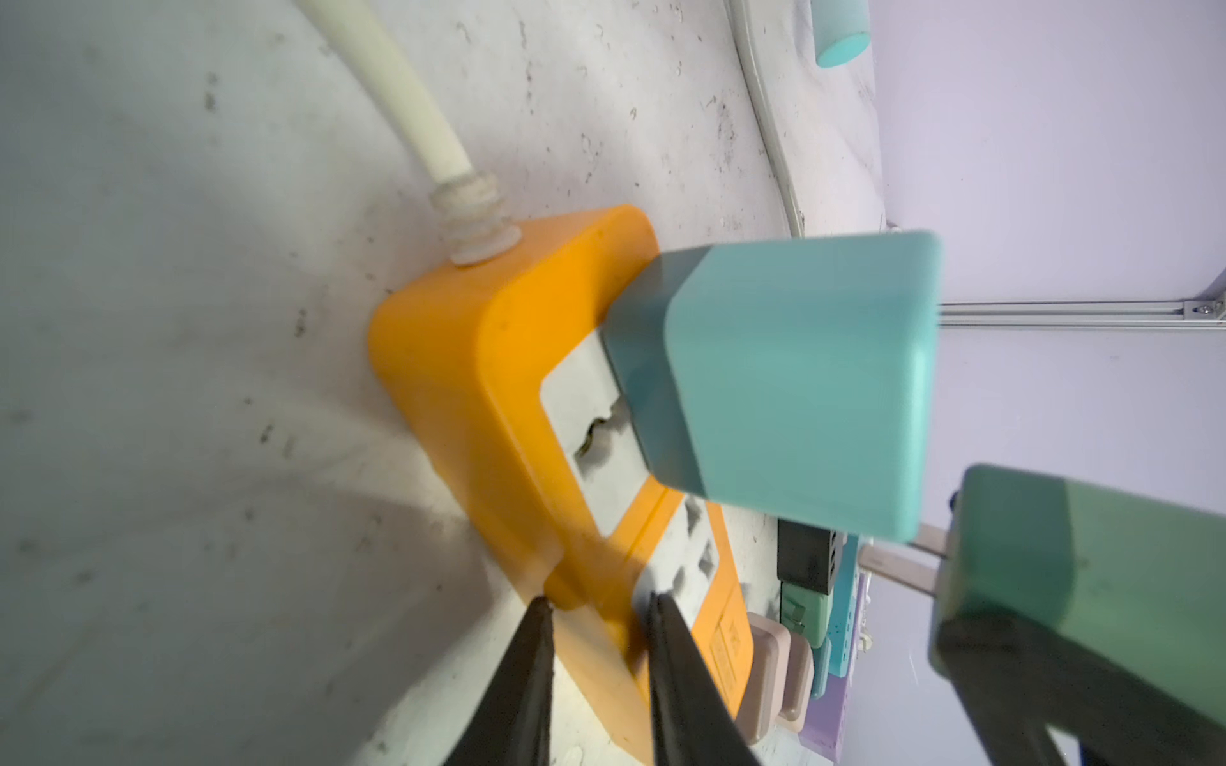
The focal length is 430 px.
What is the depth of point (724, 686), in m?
0.136
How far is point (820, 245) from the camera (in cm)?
6.4
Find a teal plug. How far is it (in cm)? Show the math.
Location: (772, 344)
Opposite edges: (609, 357), (930, 388)
Span in pixels = √((930 − 609)² + (388 − 357)²) = 322 px
True span ≈ 4.4 cm
Distance = focal length × true span / span in pixels = 430 × 4.4 / 322 = 5.9 cm
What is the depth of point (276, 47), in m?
0.061
